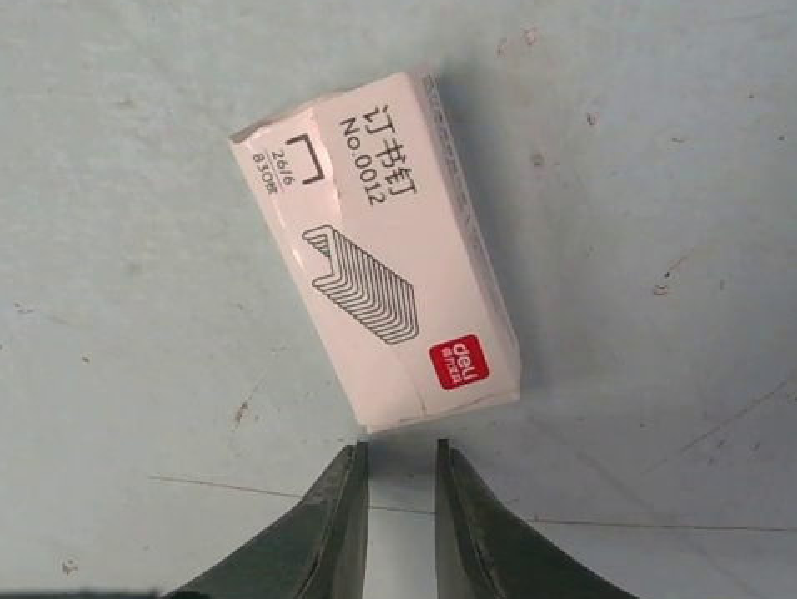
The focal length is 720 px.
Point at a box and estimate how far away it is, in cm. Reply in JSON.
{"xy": [349, 162], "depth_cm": 10.7}
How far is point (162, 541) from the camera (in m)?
0.17
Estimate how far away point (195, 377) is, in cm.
14.6
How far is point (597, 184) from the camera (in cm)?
12.5
